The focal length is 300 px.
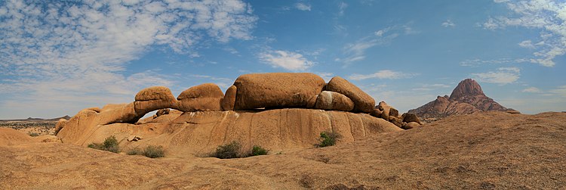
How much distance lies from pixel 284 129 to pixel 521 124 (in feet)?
44.1

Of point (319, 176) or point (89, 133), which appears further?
point (89, 133)

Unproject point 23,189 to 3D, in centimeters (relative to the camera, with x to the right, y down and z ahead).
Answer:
(-499, 182, 584)

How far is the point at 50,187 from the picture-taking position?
239 inches

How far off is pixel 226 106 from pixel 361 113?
1035cm

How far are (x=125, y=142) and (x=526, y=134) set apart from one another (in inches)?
888

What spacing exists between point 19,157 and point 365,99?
2070cm

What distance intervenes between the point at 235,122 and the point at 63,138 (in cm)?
1294

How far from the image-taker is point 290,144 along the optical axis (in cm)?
2008

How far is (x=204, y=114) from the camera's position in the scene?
2302 centimetres

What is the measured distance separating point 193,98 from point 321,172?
1773cm

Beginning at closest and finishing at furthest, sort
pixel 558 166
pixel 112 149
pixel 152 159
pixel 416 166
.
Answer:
pixel 558 166
pixel 416 166
pixel 152 159
pixel 112 149

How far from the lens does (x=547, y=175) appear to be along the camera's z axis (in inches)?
215

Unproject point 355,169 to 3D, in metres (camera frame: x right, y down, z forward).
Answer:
(1.97, 2.00, 8.20)

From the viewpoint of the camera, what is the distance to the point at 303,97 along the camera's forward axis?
22.6 meters

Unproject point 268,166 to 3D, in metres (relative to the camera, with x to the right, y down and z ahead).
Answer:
(-0.47, 2.30, 9.71)

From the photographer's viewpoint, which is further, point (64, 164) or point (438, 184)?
point (64, 164)

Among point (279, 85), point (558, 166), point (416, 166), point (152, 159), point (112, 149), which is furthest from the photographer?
point (279, 85)

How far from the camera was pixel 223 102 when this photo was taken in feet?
76.5

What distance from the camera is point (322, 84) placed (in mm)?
24234

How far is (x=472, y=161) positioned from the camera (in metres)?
6.95

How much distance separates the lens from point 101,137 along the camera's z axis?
21984 millimetres

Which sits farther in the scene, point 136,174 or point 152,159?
point 152,159
